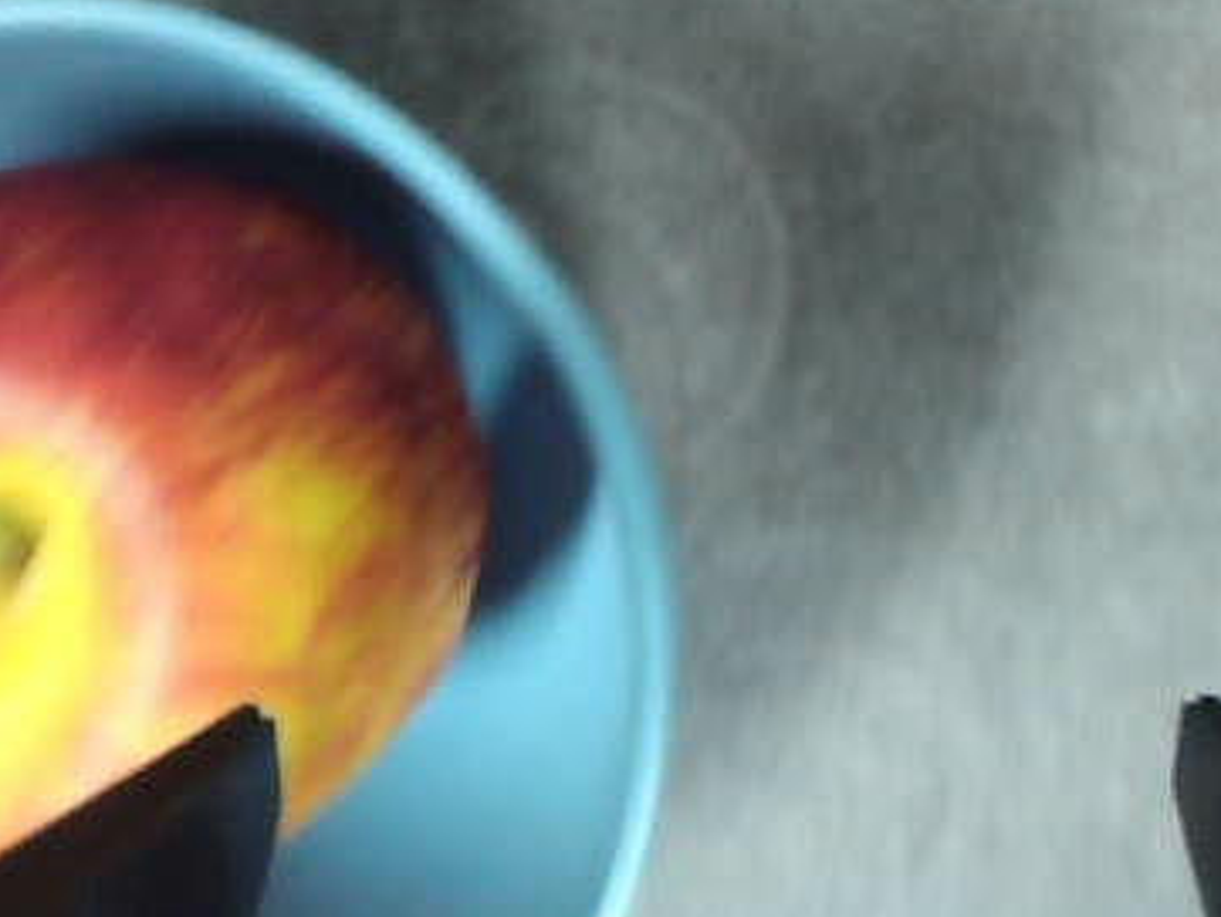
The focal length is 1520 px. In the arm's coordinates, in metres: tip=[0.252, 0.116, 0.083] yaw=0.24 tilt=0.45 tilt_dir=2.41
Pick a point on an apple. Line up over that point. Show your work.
Apple: at (55, 465)
Where the gripper would land: (863, 627)
Error right in the image ≈ -0.058 m
Error up in the image ≈ 0.021 m
Image right, in the arm's axes = (cos(yaw), sin(yaw)) = (cos(0.24), sin(0.24)) = (0.971, 0.238)
Image up, in the arm's axes = (-sin(yaw), cos(yaw)) = (-0.238, 0.971)
Move = error right * image right + error up * image up = -0.058 * (0.971, 0.238) + 0.021 * (-0.238, 0.971) = (-0.061, 0.007) m
Goal = tip + move = (0.252, 0.116) + (-0.061, 0.007) = (0.191, 0.123) m
Distance to move = sqrt((-0.061)^2 + 0.007^2) = 0.061 m
Already lined up (within 0.02 m)? 0.061 >= 0.02, so no
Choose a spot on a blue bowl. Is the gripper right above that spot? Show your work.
Blue bowl: at (444, 915)
Where the gripper would land: (863, 627)
Error right in the image ≈ -0.041 m
Error up in the image ≈ -0.030 m
Image right, in the arm's axes = (cos(yaw), sin(yaw)) = (cos(0.24), sin(0.24)) = (0.971, 0.238)
Image up, in the arm's axes = (-sin(yaw), cos(yaw)) = (-0.238, 0.971)
Move = error right * image right + error up * image up = -0.041 * (0.971, 0.238) + (-0.030) * (-0.238, 0.971) = (-0.033, -0.039) m
Goal = tip + move = (0.252, 0.116) + (-0.033, -0.039) = (0.219, 0.077) m
Distance to move = sqrt((-0.033)^2 + (-0.039)^2) = 0.051 m
Lined up (within 0.02 m)? 0.051 >= 0.02, so no
